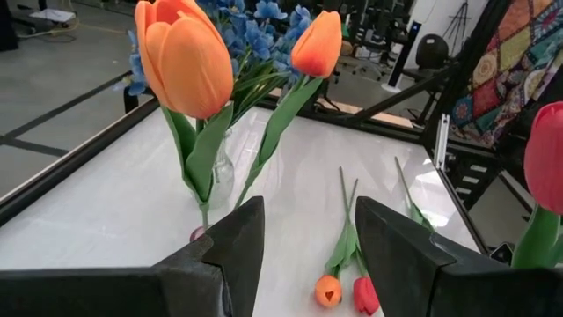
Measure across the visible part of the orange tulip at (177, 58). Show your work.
Physical span: about 3.0 cm
Endpoints: (143, 64), (227, 51)
Span in the image = sqrt((227 - 143)^2 + (64 - 51)^2) = 85 px
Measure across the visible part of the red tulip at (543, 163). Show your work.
Physical span: about 4.2 cm
Endpoints: (543, 106), (543, 207)
Span in the image = 207 - 106 = 101 px
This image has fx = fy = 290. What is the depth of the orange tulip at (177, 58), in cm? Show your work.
Distance = focal length * physical span / span in the image = 290 * 3.0 / 85 = 10.2 cm
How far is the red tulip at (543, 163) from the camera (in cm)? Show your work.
Distance = focal length * physical span / span in the image = 290 * 4.2 / 101 = 12.1 cm
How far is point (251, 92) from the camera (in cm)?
36.8
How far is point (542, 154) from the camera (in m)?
0.113
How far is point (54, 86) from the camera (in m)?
2.348
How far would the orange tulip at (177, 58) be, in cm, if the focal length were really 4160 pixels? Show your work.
Distance = focal length * physical span / span in the image = 4160 * 3.0 / 85 = 146.8 cm
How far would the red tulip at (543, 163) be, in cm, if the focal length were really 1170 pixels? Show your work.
Distance = focal length * physical span / span in the image = 1170 * 4.2 / 101 = 48.7 cm
